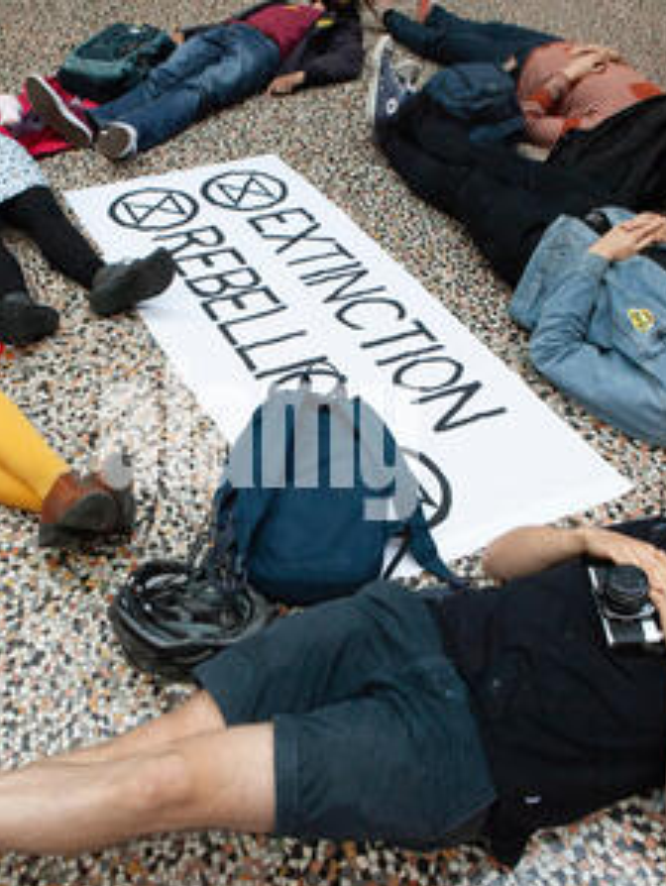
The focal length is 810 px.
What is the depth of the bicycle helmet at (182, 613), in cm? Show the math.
Opposite edges: (126, 659), (237, 576)
Physical size: about 25.0 cm
Size in the image = sqrt((237 - 126)^2 + (659 - 576)^2) = 139 px
Distance = focal length * physical size / size in the image = 810 * 25.0 / 139 = 145.7 cm
